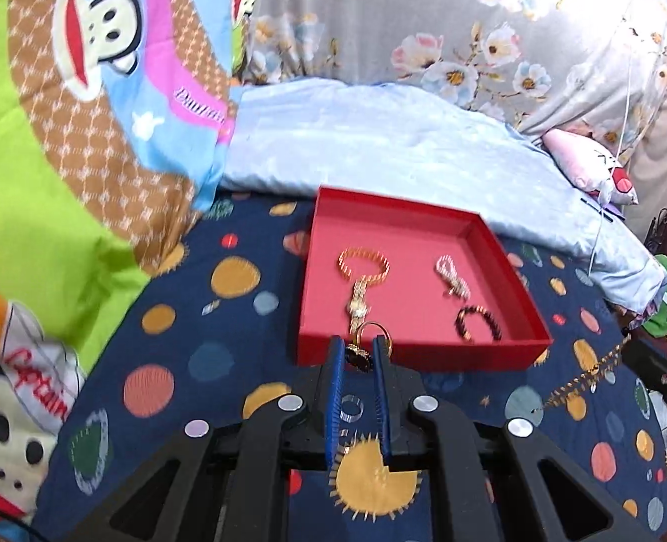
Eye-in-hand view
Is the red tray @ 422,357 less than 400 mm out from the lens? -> Yes
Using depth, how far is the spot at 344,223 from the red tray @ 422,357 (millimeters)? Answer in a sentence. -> The straight-line distance between the spot at 344,223 and the red tray @ 422,357 is 235 mm.
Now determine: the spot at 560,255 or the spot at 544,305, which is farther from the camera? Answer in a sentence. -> Out of the spot at 560,255 and the spot at 544,305, the one further from the camera is the spot at 560,255.
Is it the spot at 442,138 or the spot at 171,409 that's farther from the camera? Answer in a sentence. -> Of the two, the spot at 442,138 and the spot at 171,409, the farther is the spot at 442,138.
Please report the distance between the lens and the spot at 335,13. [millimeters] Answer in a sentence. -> The spot at 335,13 lies at roughly 795 mm from the camera.
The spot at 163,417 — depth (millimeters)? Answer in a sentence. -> The spot at 163,417 lies at roughly 192 mm from the camera.
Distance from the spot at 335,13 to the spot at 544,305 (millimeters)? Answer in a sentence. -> The actual distance between the spot at 544,305 and the spot at 335,13 is close to 1089 mm.
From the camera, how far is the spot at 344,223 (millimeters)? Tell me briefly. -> The spot at 344,223 is at a depth of 420 mm.
